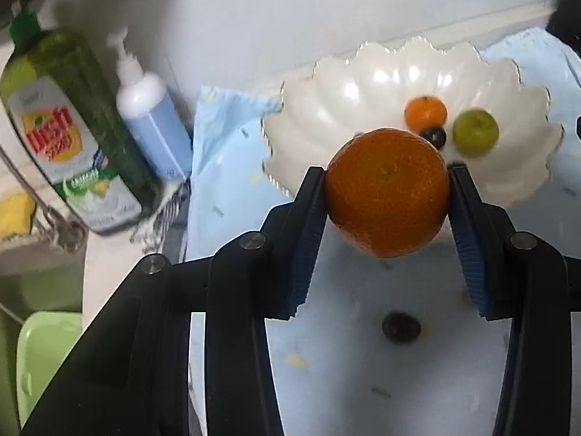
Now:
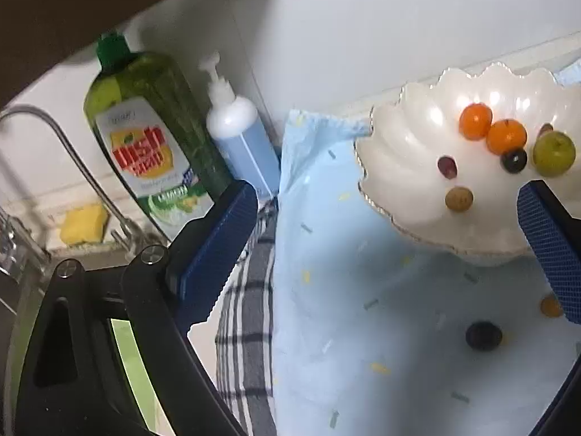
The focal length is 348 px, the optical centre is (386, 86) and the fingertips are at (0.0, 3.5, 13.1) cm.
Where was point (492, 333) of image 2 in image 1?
[409, 324]
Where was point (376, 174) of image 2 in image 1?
[284, 153]
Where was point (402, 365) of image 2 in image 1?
[317, 357]
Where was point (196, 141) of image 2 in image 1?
[105, 121]
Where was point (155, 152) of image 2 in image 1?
[64, 134]
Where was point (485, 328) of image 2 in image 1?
[401, 319]
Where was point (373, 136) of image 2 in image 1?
[283, 113]
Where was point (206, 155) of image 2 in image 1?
[116, 137]
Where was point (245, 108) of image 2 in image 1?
[153, 85]
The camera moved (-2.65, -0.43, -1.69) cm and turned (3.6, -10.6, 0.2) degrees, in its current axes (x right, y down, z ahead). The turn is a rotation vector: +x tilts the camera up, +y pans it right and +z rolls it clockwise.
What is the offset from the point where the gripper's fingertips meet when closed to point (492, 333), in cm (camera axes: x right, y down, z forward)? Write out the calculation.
In image 1: (409, 324)
Lens distortion: too large to triangulate
Depth by eye ≈ 20.3 cm
Right of the camera ≈ 7.9 cm
Down from the camera ≈ 18.4 cm
Offset = (right, down, depth) - fingertips = (7.9, 18.4, 20.3) - (0.0, 3.5, 13.1) = (7.9, 14.9, 7.2) cm
Between the fingers? no
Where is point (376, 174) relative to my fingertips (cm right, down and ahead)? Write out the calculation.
In image 1: (284, 153)
Lens distortion: too large to triangulate
Depth by eye ≈ 34.0 cm
Right of the camera ≈ -1.1 cm
Down from the camera ≈ 8.8 cm
Offset = (right, down, depth) - fingertips = (-1.1, 8.8, 34.0) - (0.0, 3.5, 13.1) = (-1.1, 5.3, 20.9) cm
Between the fingers? no
